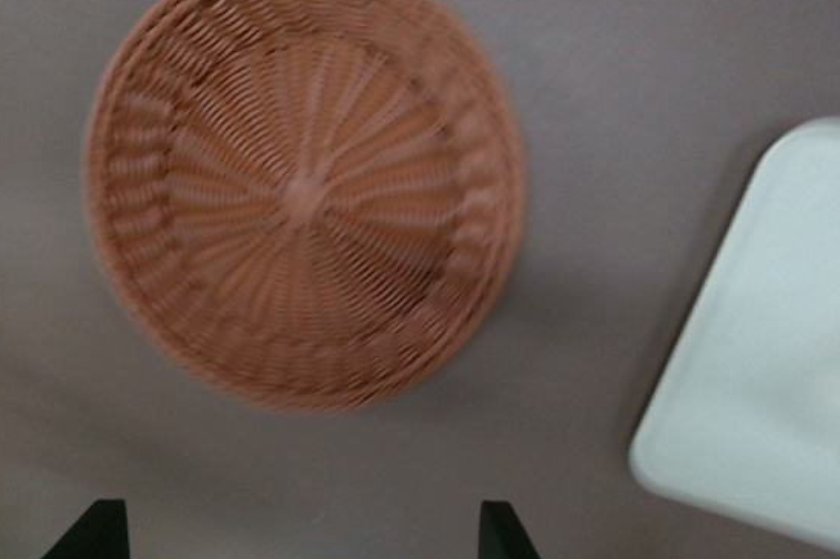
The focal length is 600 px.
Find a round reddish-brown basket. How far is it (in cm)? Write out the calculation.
Location: (306, 177)
Edges: (88, 180), (524, 180)
Size in the image = 524 - 88 = 436 px
Real size ≈ 28.9 cm
Distance from the camera = focal length × real size / size in the image = 600 × 28.9 / 436 = 39.8 cm
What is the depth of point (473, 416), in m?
0.461
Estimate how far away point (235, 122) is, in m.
0.421
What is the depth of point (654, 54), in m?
0.371
